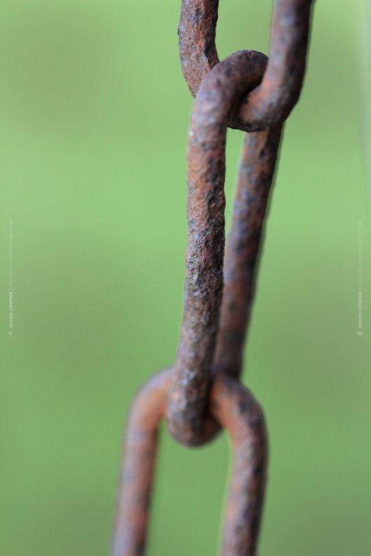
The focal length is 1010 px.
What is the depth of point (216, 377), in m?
0.143
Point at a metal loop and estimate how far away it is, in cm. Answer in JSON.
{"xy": [209, 240], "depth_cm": 12.7}
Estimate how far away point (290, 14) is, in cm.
11.8
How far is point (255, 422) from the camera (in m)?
0.140
